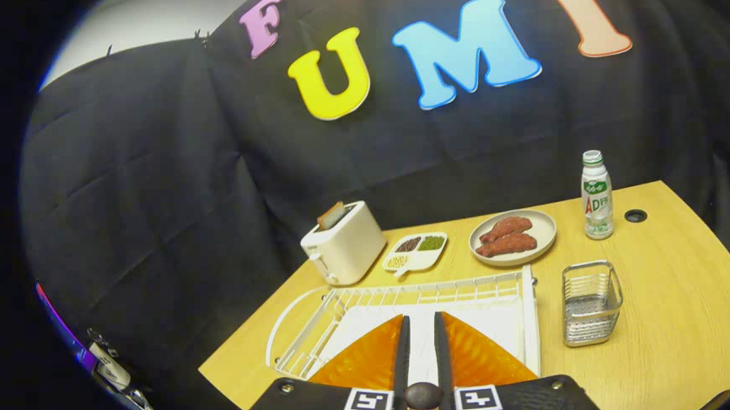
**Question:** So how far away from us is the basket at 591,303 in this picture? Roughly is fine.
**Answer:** From where the picture was taken, the basket at 591,303 is about 260 mm away.

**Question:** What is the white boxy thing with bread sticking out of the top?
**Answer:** A toaster

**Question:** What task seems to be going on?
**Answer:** Handling food or kitchen items on a table

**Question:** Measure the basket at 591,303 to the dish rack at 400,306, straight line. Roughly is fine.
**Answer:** Taking depth into account, the basket at 591,303 and the dish rack at 400,306 are 339 mm apart.

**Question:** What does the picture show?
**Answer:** A gripper with orange fingers faces a wooden table holding a toaster, a wire rack, dishes of food, a small metal basket and a bottle, in front of a black curtain with colourful letters.

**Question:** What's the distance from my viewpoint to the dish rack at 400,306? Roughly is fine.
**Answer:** From where the picture was taken, the dish rack at 400,306 is about 492 mm away.

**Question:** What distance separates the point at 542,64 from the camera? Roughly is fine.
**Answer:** The point at 542,64 lies at roughly 479 mm from the camera.

